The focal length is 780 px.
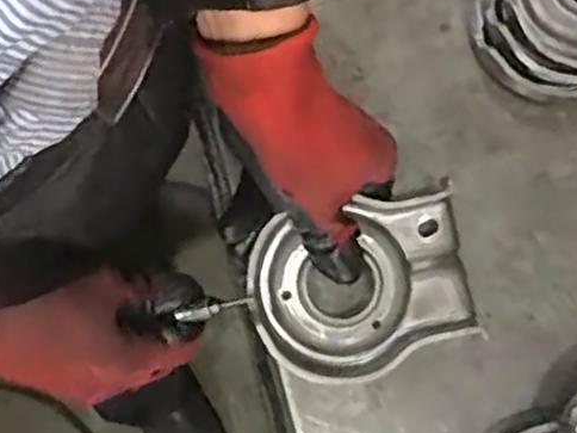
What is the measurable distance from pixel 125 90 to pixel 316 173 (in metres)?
0.10

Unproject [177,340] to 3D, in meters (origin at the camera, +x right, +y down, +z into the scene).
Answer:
(-0.062, 0.068, 0.430)

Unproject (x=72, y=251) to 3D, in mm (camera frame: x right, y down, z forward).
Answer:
(-114, 18, 402)

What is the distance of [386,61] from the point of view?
1.612 ft

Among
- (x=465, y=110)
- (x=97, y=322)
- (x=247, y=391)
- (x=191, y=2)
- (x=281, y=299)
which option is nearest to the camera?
(x=191, y=2)

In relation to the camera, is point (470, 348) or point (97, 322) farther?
point (470, 348)

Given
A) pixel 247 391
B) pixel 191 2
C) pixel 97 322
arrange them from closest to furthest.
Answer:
1. pixel 191 2
2. pixel 97 322
3. pixel 247 391

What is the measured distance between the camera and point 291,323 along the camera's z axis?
0.44m

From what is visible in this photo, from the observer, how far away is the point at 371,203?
0.44m

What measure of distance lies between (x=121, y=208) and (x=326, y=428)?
0.17 meters

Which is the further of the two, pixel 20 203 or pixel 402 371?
pixel 402 371

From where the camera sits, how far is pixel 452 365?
458 mm

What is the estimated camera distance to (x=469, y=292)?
46.0 cm

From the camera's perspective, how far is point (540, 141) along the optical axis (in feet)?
1.58

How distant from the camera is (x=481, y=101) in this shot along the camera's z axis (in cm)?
48.4

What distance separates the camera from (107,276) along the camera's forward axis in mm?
415

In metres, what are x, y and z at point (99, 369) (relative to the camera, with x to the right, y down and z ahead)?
(-0.097, 0.078, 0.396)

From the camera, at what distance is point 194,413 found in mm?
1122

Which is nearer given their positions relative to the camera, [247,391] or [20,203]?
[20,203]

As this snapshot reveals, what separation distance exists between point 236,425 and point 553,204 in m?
0.81

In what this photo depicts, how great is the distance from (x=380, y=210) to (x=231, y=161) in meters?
0.10

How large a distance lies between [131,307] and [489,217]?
215 millimetres
